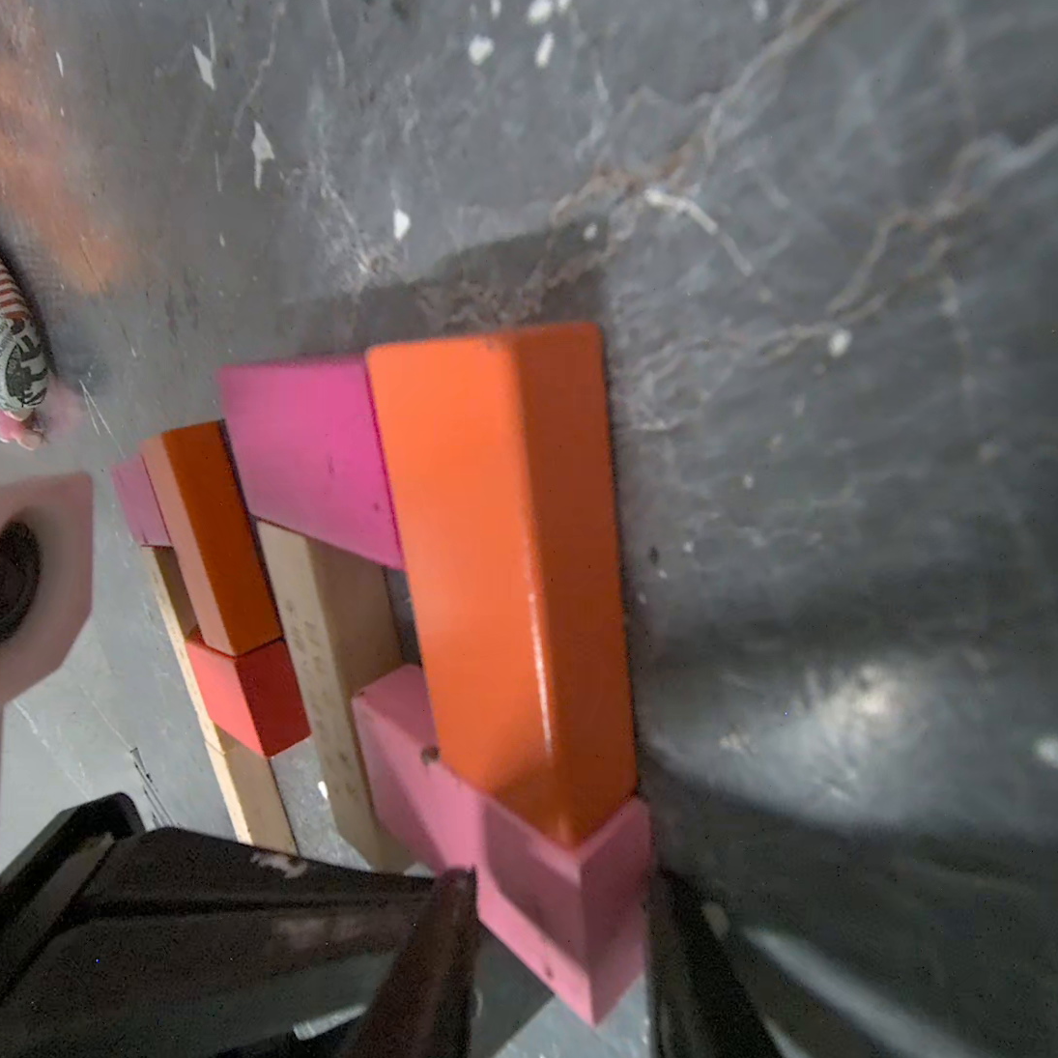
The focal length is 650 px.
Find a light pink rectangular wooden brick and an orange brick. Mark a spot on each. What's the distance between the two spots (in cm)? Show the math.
Light pink rectangular wooden brick: at (561, 899), depth: about 9.0 cm
Orange brick: at (491, 407), depth: about 7.1 cm
Offset across the image: about 6.0 cm
Depth offset = 9.0 - 7.1 = 1.9 cm
Total distance = sqrt(offset across the image^2 + depth offset^2) = sqrt(6.0^2 + 1.9^2) = 6.3 cm
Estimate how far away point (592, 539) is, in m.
0.079
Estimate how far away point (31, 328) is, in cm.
33.8
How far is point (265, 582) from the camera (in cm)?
18.9
